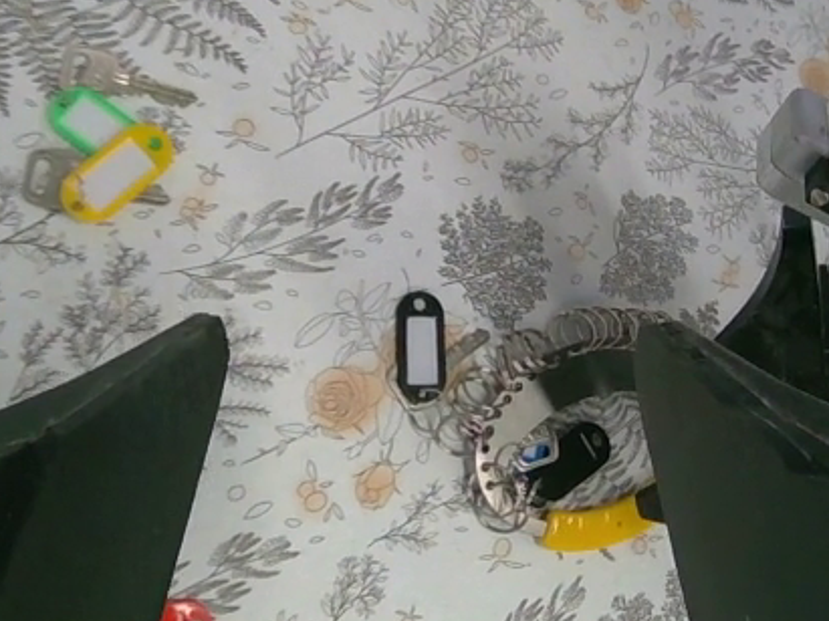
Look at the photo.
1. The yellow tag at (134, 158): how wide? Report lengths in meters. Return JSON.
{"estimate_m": 0.022}
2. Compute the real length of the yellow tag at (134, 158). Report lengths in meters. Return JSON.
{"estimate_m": 0.049}
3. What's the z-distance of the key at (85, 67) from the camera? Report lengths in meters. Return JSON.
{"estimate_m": 0.316}
